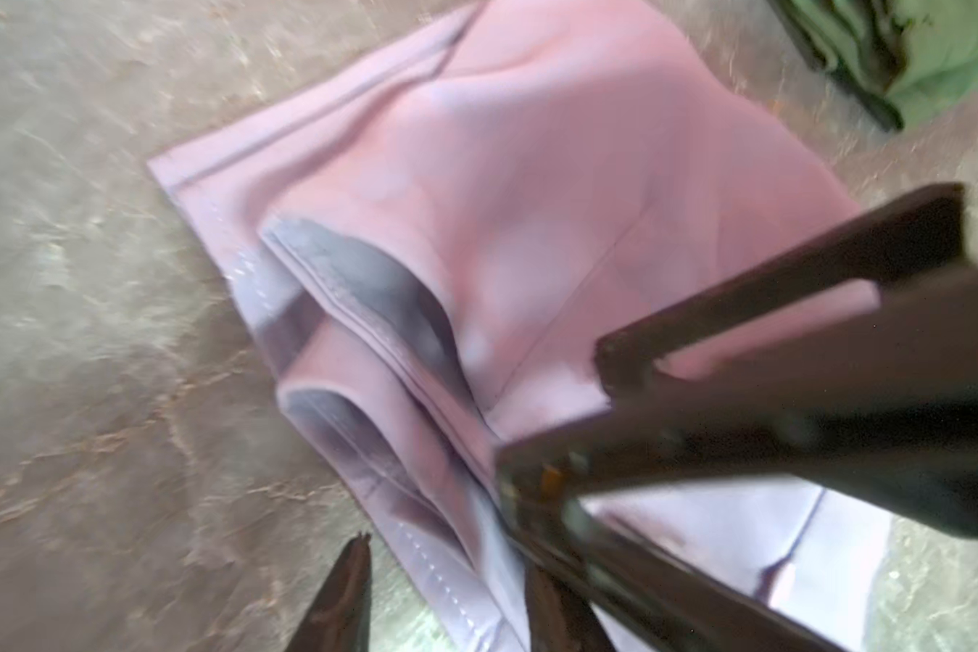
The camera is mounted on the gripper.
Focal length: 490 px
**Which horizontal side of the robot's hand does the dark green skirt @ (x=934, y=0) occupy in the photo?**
Right

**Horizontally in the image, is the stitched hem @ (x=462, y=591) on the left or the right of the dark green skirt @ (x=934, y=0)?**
Left

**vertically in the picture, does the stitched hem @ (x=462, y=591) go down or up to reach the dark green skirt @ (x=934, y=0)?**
Up

